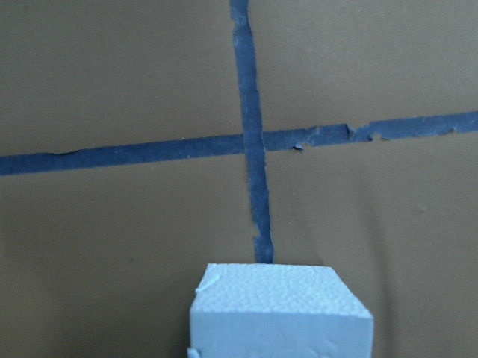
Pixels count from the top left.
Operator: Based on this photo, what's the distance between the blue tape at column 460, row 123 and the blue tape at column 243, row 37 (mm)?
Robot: 115 millimetres
